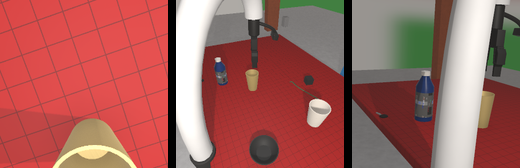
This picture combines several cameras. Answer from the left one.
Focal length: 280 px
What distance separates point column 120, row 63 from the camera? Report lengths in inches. About 11.6 in.
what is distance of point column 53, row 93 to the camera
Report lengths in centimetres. Roughly 29.9 cm from the viewpoint.
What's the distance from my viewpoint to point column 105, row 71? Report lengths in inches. 11.6 in, roughly.
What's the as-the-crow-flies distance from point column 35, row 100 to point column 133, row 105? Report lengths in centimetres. Approximately 10.7 cm.
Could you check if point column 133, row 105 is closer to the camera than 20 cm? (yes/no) no
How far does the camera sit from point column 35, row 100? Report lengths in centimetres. Approximately 30.1 cm.
